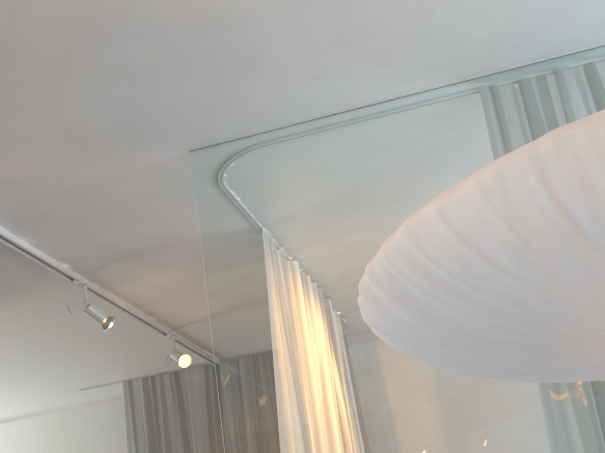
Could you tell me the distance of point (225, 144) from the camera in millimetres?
3583

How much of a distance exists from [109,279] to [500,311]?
135 inches

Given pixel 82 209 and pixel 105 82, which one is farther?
pixel 82 209

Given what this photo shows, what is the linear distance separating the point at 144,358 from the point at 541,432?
147 inches

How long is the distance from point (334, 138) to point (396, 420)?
1088mm

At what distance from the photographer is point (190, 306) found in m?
5.31

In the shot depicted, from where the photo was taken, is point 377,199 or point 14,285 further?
point 14,285

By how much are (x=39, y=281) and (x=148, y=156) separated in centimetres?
137

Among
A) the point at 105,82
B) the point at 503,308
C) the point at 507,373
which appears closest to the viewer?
the point at 503,308

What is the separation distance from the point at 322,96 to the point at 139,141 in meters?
0.71

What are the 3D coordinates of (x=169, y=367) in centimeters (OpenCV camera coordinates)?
(-94, 100, 645)

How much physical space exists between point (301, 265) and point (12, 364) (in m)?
3.22

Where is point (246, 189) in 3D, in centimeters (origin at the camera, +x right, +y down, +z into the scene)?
(-21, -14, 349)

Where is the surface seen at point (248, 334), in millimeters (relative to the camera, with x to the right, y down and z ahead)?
(-194, 388, 3285)

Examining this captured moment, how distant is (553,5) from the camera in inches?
120

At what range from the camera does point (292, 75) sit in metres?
3.22

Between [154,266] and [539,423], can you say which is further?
[154,266]

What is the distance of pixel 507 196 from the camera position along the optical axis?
1370 mm

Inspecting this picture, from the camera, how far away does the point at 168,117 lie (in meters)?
3.37

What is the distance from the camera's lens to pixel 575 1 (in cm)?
305

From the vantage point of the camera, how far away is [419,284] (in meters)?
1.59

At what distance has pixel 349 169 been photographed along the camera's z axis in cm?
341

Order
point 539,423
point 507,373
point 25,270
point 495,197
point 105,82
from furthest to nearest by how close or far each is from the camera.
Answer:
point 25,270, point 105,82, point 539,423, point 507,373, point 495,197
